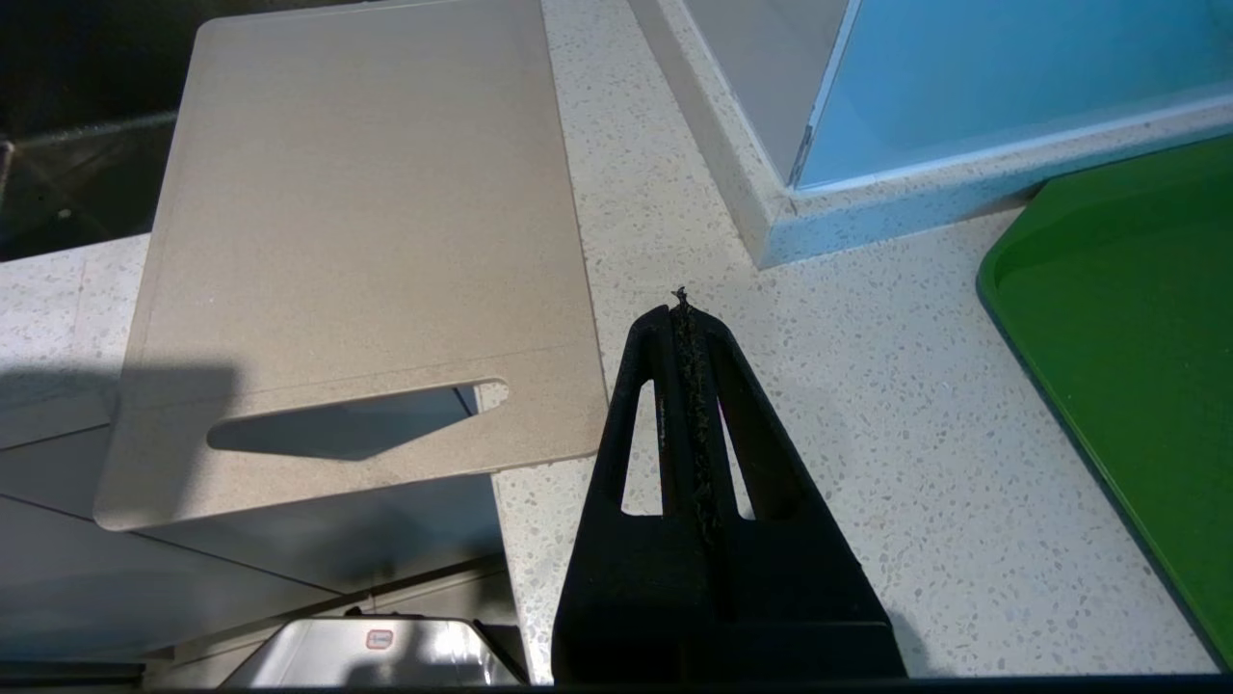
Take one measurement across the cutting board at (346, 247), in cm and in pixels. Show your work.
Real span: about 24.4 cm
Opposite edges: (143, 280), (574, 211)
Span in pixels = sqrt((574 - 143)^2 + (280 - 211)^2) = 436 px
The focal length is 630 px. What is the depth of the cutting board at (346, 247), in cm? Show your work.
Depth = focal length * real span / span in pixels = 630 * 24.4 / 436 = 35.3 cm
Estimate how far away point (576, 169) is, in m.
0.387
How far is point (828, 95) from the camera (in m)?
0.279
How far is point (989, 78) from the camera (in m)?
0.296
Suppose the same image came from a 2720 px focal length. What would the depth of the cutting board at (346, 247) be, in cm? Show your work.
Depth = focal length * real span / span in pixels = 2720 * 24.4 / 436 = 152.2 cm
